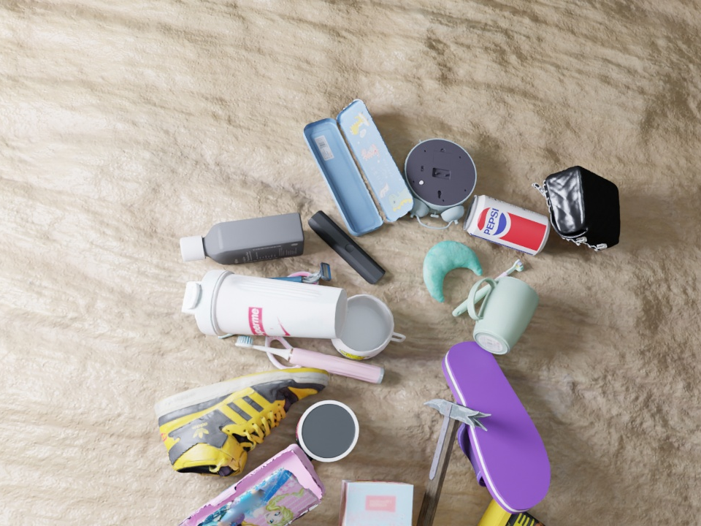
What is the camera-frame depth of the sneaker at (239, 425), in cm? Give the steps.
Opposite edges: (158, 426), (328, 382)
Actual size parallel to the image plane ≈ 24.5 cm
Size in pixels = √((328 − 158)² + (426 − 382)²) = 176 px
Focal length ≈ 670 px
Depth = focal length × actual size / size in pixels = 670 × 24.5 / 176 = 93.3 cm
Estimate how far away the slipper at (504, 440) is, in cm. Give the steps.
Opposite edges: (451, 347), (533, 506)
Actual size parallel to the image plane ≈ 27.4 cm
Size in pixels = √((533 − 451)² + (506 − 347)²) = 179 px
Depth = focal length × actual size / size in pixels = 670 × 27.4 / 179 = 102.6 cm
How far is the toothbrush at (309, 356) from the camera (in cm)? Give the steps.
Opposite edges: (236, 339), (381, 383)
Actual size parallel to the image plane ≈ 22.4 cm
Size in pixels = √((381 − 236)² + (383 − 339)²) = 152 px
Depth = focal length × actual size / size in pixels = 670 × 22.4 / 152 = 98.7 cm
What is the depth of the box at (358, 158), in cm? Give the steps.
Opposite edges: (340, 111), (394, 222)
Actual size parallel to the image plane ≈ 20.2 cm
Size in pixels = √((394 − 340)² + (222 − 111)²) = 123 px
Depth = focal length × actual size / size in pixels = 670 × 20.2 / 123 = 110.0 cm
